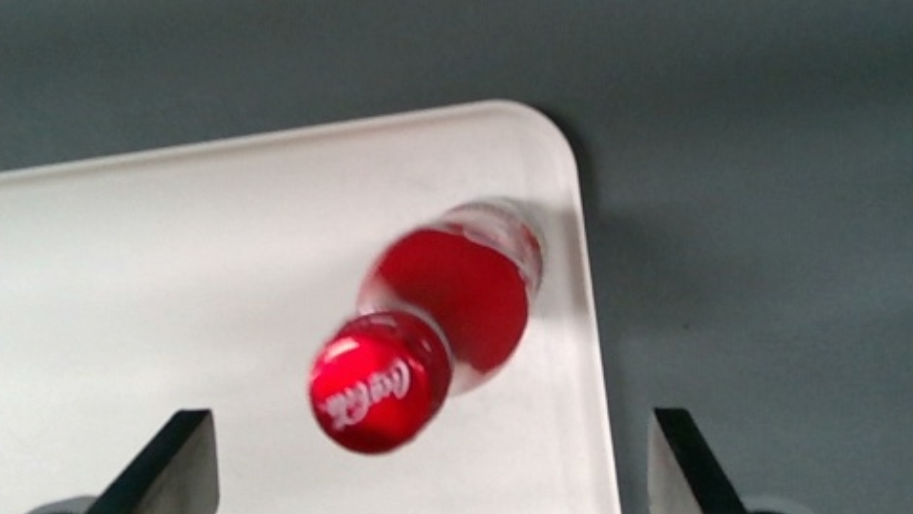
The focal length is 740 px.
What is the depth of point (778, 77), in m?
0.320
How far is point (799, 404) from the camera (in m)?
0.322
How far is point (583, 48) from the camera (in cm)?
32.9
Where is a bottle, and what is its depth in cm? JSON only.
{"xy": [434, 327], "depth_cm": 17.7}
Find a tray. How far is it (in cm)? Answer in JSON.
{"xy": [39, 312], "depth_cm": 36.2}
